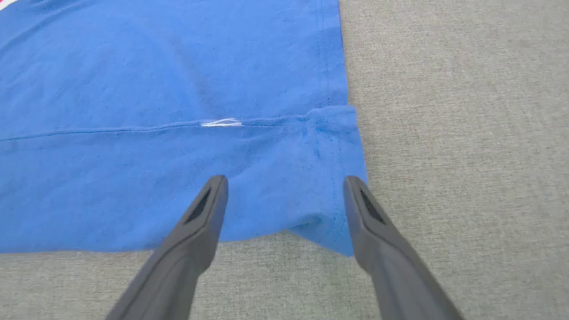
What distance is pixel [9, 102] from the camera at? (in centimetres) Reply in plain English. The range from the camera to pixel [9, 102] is 23.2 centimetres.
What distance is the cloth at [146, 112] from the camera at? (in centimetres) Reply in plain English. The range from the camera to the cloth at [146, 112] is 21.1 centimetres.
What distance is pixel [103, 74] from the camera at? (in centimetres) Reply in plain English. The range from the camera to pixel [103, 74] is 23.6 centimetres.
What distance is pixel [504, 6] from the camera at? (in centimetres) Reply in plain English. The range from the camera to pixel [504, 6] is 23.0 centimetres.
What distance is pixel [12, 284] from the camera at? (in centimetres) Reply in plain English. The range from the camera to pixel [12, 284] is 18.0 centimetres.
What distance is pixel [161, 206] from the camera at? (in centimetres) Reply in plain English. The range from the camera to pixel [161, 206] is 17.6 centimetres.
